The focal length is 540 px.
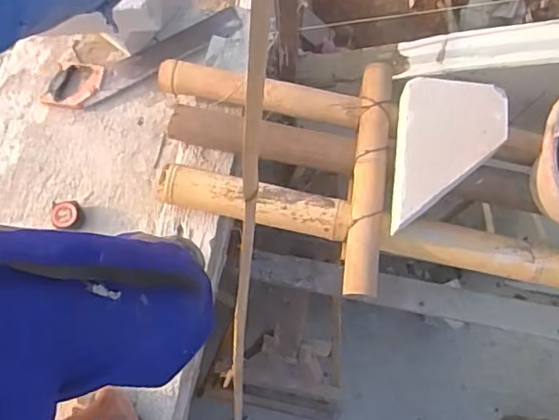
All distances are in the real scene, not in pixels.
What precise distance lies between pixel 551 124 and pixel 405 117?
10.27 inches

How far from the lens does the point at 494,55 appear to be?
1.178 meters

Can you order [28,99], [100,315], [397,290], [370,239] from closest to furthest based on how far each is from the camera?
[100,315] < [370,239] < [28,99] < [397,290]

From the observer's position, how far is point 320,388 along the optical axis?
79.00 inches

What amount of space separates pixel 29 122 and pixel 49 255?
0.949m

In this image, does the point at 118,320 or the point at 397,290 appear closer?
the point at 118,320

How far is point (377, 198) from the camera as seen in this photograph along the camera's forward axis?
3.602 ft

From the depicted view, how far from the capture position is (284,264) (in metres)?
1.783

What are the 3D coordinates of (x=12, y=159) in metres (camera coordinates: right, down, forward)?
(-0.634, -0.119, 1.288)

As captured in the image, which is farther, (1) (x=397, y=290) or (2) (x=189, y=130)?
(1) (x=397, y=290)

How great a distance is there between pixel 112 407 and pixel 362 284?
529 millimetres

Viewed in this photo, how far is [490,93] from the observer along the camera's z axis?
1.082 meters

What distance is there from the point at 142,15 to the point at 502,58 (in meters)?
0.793

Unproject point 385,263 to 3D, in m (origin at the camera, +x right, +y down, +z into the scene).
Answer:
(0.569, 0.285, 2.905)

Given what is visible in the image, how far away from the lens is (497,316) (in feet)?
5.613

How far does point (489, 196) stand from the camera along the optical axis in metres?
1.152

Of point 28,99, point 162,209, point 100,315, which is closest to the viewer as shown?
point 100,315

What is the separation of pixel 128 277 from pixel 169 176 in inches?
23.61

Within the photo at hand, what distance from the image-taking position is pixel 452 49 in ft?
4.030

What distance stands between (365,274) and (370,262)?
2.5 cm

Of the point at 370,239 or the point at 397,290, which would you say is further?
the point at 397,290

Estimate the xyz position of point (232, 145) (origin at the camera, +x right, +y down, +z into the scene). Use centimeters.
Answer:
(-10.2, -13.9, 117.0)

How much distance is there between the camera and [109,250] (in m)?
0.550
